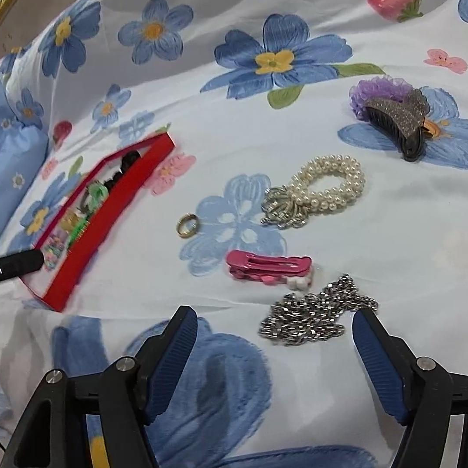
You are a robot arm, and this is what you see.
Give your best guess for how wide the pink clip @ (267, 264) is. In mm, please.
Looks like 19 mm.

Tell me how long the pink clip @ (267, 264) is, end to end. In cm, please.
5.7 cm.

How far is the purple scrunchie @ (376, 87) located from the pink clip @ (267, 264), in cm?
Looks like 23.6 cm.

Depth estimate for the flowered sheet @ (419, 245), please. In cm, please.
It's 15.4 cm away.

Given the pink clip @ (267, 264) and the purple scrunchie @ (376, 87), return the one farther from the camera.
Looks like the purple scrunchie.

